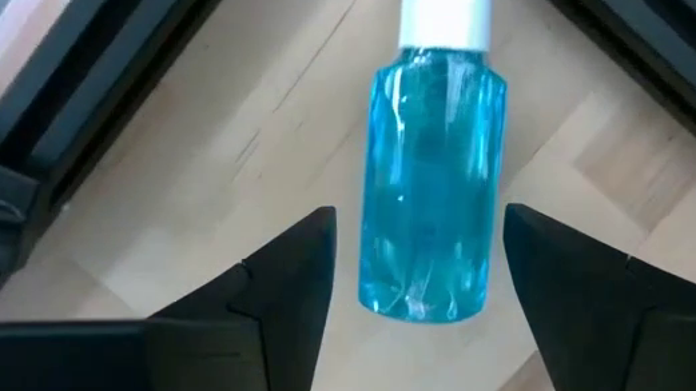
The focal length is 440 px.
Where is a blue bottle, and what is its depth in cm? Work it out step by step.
Location: (438, 91)
Opposite edges: (369, 135), (501, 148)
Span in the image = sqrt((501 - 369)^2 + (148 - 135)^2) = 133 px
Real span: about 3.4 cm
Depth = focal length * real span / span in the image = 440 * 3.4 / 133 = 11.2 cm
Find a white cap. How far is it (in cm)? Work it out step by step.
Location: (445, 23)
Opposite edges: (402, 2), (489, 7)
Span in the image = sqrt((489 - 402)^2 + (7 - 2)^2) = 87 px
Real span: about 2.2 cm
Depth = focal length * real span / span in the image = 440 * 2.2 / 87 = 11.1 cm
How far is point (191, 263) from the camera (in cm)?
13.1
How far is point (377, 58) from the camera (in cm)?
12.2
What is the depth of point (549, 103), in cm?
12.5
